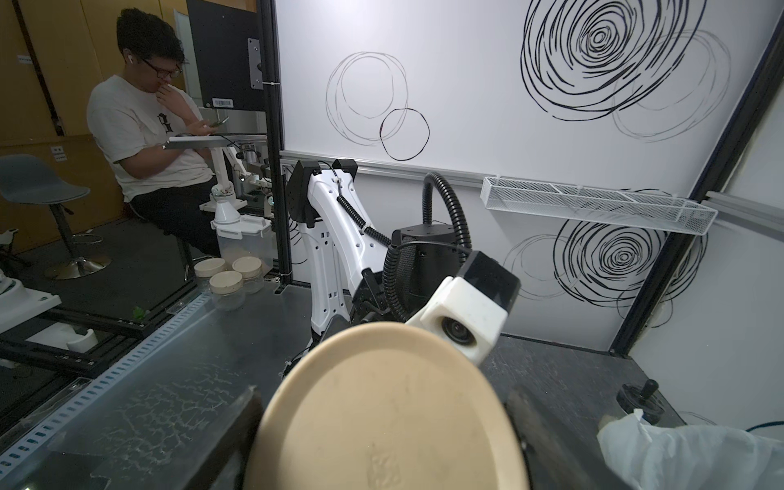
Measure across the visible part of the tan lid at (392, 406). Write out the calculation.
True size ≈ 7.5 cm
Endpoints: (268, 406), (502, 406)
Size in the image = 502 - 268 = 234 px
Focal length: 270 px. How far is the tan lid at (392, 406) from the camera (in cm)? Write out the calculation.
Distance = focal length × true size / size in the image = 270 × 7.5 / 234 = 8.7 cm
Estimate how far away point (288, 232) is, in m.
0.84
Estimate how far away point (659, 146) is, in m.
0.60
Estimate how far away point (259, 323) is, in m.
0.73
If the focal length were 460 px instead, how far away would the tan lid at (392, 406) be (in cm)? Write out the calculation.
Distance = focal length × true size / size in the image = 460 × 7.5 / 234 = 14.7 cm
